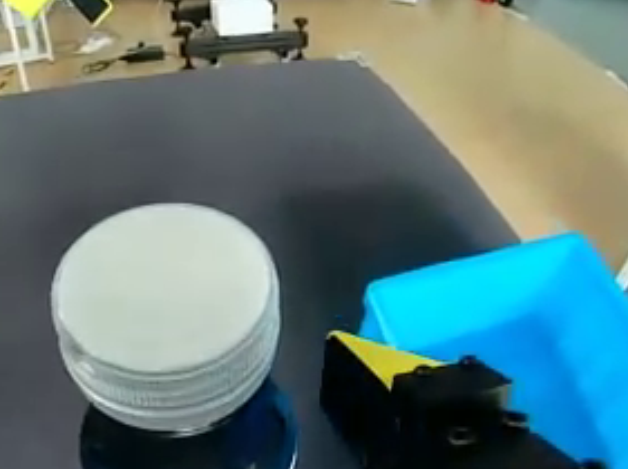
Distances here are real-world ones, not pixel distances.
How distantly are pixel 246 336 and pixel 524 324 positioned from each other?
30.2 centimetres

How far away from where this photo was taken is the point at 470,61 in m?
2.689

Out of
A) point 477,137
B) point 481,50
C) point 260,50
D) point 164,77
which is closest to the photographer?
point 164,77

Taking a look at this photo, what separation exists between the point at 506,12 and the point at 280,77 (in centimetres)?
387.1

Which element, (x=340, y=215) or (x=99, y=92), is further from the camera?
(x=99, y=92)

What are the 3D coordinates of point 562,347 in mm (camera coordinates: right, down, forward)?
(182, 82, 299)

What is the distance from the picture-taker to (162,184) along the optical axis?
0.401m

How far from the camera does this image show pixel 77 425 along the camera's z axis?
0.234m

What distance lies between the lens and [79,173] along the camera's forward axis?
397mm

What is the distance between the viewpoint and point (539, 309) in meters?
0.319

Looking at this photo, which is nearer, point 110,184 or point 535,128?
point 110,184

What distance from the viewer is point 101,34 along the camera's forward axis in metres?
2.587

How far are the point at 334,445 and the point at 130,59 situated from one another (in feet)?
8.313

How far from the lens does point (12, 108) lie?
18.58 inches

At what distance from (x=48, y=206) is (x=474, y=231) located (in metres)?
0.371

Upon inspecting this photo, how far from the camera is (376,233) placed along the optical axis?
1.259 feet

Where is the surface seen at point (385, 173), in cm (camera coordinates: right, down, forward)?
(6.9, -5.6, 44.7)

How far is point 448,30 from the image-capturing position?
10.041ft

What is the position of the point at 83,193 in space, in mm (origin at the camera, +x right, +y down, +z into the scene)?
(-200, -34, 378)

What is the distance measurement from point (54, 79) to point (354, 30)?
1.889m

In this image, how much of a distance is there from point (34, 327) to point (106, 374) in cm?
26.3

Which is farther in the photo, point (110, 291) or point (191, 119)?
point (191, 119)

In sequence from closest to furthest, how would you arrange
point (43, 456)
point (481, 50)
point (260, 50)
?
1. point (43, 456)
2. point (260, 50)
3. point (481, 50)
